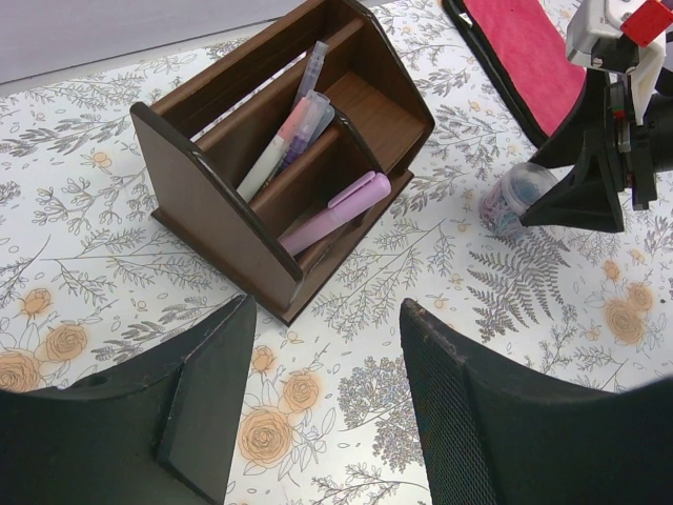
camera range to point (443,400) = 9 cm
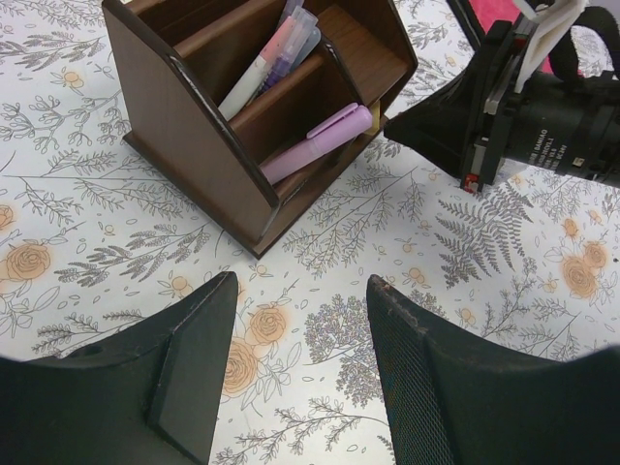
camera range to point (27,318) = 25 cm
